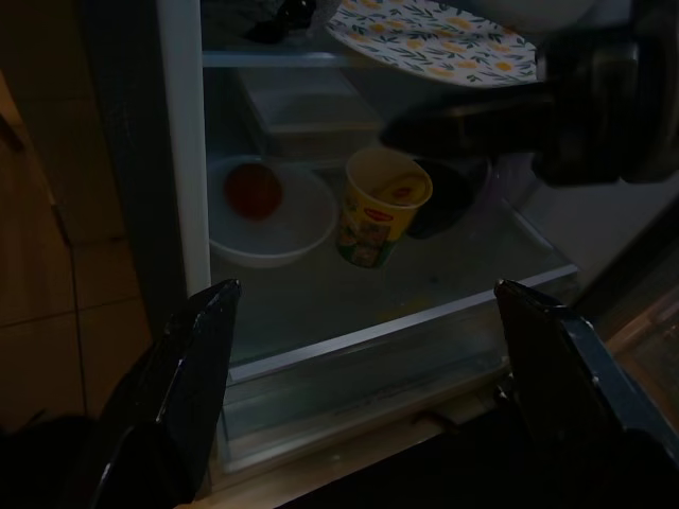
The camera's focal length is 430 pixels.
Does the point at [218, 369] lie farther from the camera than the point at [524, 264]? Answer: No
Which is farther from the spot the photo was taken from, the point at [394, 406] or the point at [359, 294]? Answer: The point at [394, 406]
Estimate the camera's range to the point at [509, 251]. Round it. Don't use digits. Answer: Fifty-seven centimetres
